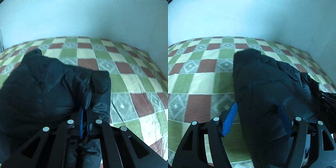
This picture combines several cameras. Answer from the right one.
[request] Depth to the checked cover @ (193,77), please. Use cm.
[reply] Roughly 26.9 cm.
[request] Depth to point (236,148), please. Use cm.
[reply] Roughly 14.9 cm.
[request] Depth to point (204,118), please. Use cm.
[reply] Roughly 18.7 cm.
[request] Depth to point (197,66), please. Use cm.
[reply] Roughly 31.6 cm.
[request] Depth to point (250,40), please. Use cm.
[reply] Roughly 60.3 cm.
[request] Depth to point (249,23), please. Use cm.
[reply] Roughly 56.7 cm.
